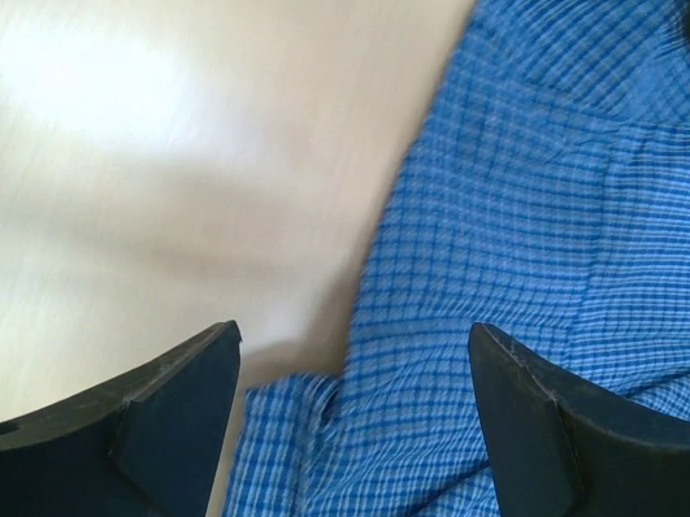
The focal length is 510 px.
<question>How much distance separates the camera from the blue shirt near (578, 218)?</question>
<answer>Roughly 26.1 cm.</answer>
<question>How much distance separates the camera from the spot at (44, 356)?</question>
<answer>Roughly 20.1 cm.</answer>
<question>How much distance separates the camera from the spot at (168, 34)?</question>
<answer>Roughly 19.7 cm.</answer>
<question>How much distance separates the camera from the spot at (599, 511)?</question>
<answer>Roughly 6.4 cm.</answer>
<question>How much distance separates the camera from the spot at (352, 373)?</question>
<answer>Roughly 21.7 cm.</answer>
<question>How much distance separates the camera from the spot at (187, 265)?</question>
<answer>Roughly 21.3 cm.</answer>
